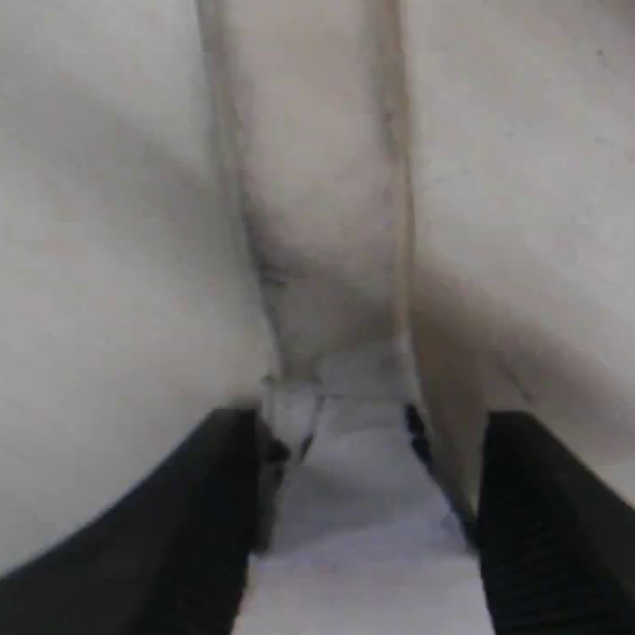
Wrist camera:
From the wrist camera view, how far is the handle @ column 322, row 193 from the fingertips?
Roughly 4.4 cm.

